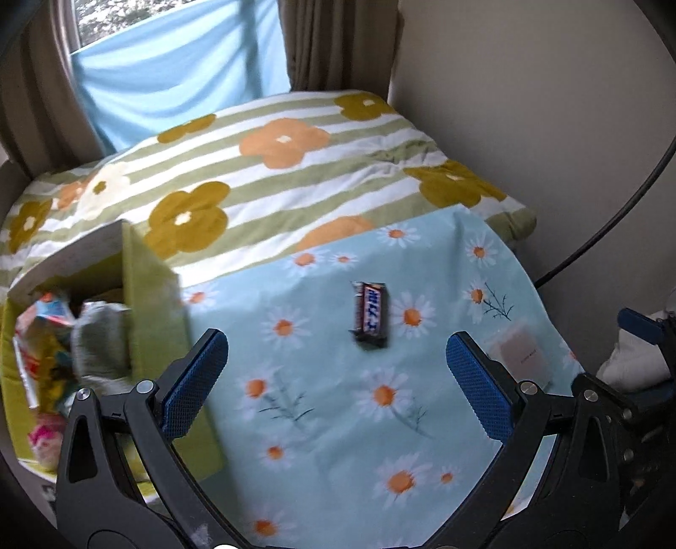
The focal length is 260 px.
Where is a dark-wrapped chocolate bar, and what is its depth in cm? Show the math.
Pixel: (370, 315)
Edge pixels: (369, 349), (373, 282)
Apparent size = sqrt((373 - 369)^2 + (349 - 282)^2) = 67 px
Actual size: about 7.6 cm
Depth = focal length * actual size / apparent size = 260 * 7.6 / 67 = 29.5 cm
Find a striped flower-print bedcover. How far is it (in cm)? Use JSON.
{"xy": [275, 169], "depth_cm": 70.7}
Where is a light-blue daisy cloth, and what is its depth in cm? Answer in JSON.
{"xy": [338, 401], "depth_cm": 23.4}
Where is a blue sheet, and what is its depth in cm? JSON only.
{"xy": [178, 72], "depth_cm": 84.2}
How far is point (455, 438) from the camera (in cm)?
20.7
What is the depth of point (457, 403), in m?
0.229
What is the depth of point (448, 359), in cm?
10.3
